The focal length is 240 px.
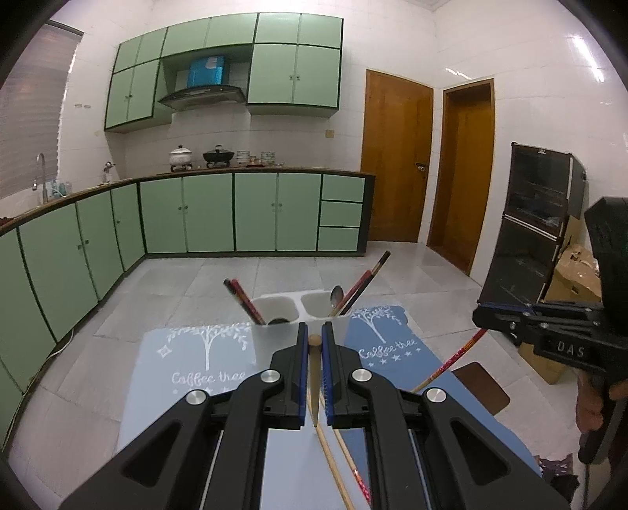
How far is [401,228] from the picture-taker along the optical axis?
2804mm

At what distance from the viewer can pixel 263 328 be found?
1.014 feet

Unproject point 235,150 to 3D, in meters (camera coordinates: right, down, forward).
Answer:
(-0.810, -1.200, 2.169)

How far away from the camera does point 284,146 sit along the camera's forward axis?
2232mm

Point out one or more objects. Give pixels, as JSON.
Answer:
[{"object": "plain light wooden chopstick", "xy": [314, 377]}, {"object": "metal spoon", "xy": [336, 297]}]

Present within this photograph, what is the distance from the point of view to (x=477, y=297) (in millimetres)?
1683

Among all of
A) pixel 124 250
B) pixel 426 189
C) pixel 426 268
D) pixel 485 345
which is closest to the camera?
pixel 485 345

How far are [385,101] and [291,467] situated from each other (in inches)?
115.60

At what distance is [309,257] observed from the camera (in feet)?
7.241

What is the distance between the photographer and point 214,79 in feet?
5.169

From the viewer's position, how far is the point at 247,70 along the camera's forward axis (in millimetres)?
1805

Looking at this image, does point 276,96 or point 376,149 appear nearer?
point 276,96

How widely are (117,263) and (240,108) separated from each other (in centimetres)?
186.6

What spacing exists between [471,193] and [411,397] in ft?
8.923

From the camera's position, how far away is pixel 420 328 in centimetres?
131.3

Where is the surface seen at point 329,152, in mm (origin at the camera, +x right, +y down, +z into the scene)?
(155, -1204, 2317)

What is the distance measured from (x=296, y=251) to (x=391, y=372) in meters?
1.833

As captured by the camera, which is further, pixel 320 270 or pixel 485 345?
pixel 320 270
